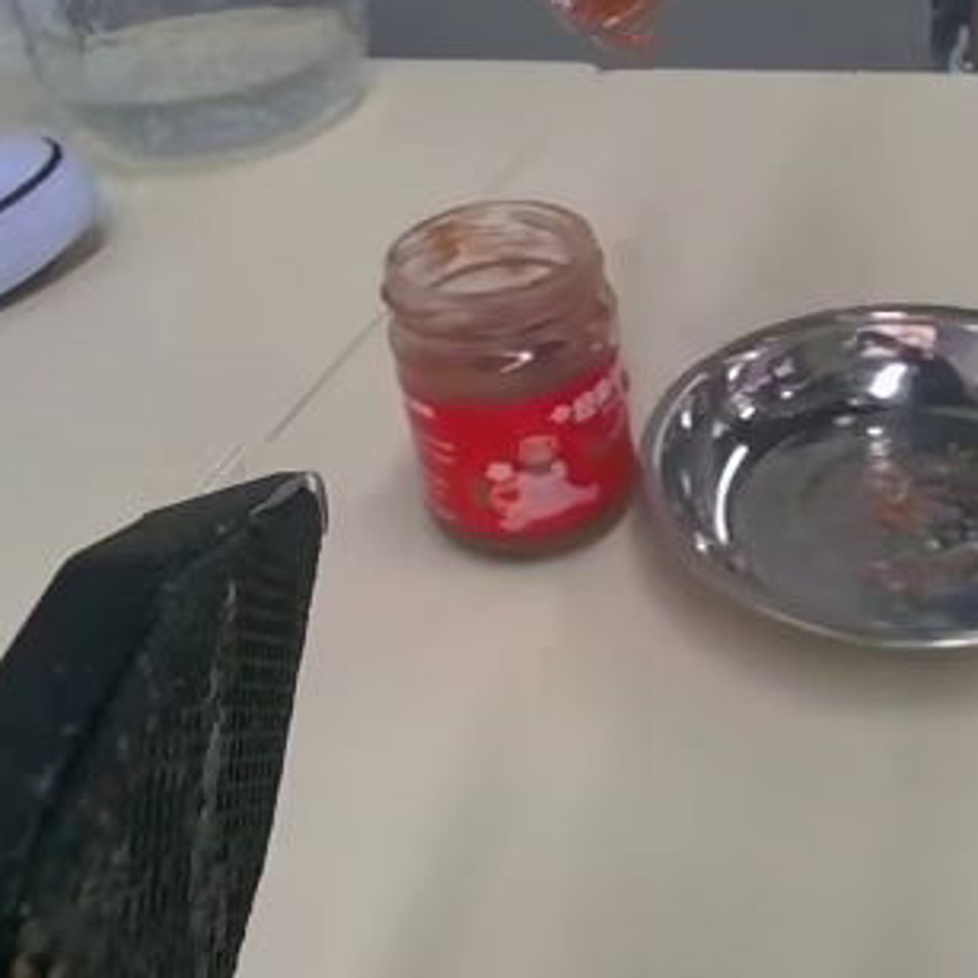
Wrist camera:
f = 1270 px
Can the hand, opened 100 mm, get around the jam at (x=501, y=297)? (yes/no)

Yes.

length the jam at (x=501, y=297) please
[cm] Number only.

9.0

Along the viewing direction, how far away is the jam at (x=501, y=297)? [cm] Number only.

29.9

